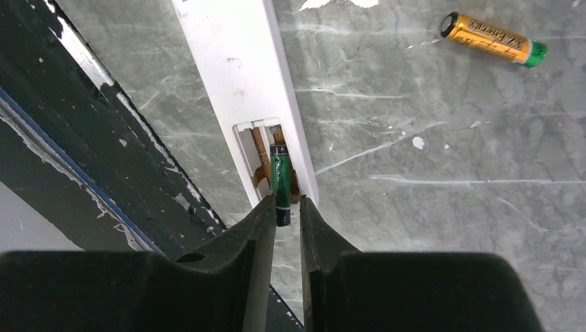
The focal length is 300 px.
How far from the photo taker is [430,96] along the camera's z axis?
0.477ft

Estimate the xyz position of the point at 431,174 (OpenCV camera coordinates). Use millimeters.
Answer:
(76, 6, 170)

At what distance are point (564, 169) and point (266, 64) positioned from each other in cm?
16.9

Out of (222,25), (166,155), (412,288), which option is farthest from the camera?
(166,155)

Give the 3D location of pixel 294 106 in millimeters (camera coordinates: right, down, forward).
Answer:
(-2, -27, 141)

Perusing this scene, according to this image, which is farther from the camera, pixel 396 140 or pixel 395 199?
pixel 395 199

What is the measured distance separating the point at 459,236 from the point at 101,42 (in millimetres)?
234

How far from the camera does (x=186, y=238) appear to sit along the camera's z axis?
8.56 inches

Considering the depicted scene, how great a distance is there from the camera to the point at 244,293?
6.7 cm

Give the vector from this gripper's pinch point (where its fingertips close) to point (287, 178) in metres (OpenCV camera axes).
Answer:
(0.000, -0.011, 0.003)

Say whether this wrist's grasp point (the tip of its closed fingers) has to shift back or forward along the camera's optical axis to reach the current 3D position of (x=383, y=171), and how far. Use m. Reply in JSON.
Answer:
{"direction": "forward", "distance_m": 0.023}

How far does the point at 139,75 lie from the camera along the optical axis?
0.498 feet

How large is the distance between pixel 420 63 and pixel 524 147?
0.08m

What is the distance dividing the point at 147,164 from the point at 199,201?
0.04 m

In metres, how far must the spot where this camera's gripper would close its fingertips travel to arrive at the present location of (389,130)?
0.07

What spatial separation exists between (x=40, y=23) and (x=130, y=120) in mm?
57

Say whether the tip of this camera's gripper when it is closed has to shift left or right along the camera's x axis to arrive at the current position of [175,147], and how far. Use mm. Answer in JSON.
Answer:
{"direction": "left", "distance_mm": 66}

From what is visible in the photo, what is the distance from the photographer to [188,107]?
0.523 feet

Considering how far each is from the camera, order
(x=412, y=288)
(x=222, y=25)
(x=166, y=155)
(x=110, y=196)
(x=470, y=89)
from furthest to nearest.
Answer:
1. (x=110, y=196)
2. (x=166, y=155)
3. (x=470, y=89)
4. (x=222, y=25)
5. (x=412, y=288)

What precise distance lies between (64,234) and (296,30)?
0.726 feet

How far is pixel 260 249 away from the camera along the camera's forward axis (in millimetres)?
91

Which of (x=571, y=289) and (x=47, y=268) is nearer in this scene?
(x=47, y=268)

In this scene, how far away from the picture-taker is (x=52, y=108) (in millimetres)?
165

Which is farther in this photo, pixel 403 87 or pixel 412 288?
pixel 403 87

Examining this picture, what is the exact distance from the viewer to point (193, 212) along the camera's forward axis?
202 millimetres

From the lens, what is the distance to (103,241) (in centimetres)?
21.8

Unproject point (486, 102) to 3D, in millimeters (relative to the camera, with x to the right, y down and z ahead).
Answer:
(92, -30, 145)
